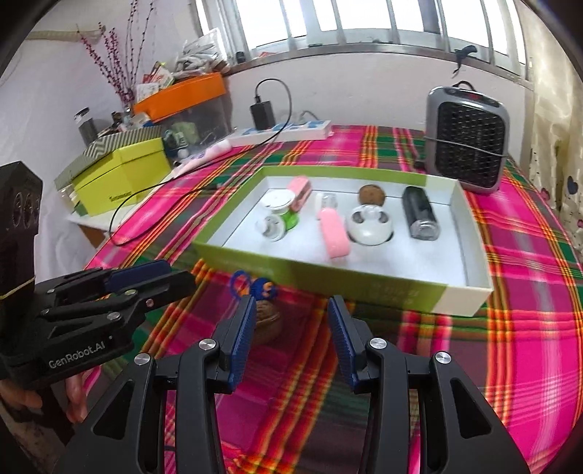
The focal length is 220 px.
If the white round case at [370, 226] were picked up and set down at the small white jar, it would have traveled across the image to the left.
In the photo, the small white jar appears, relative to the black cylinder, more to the left.
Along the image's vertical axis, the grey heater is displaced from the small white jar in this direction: up.
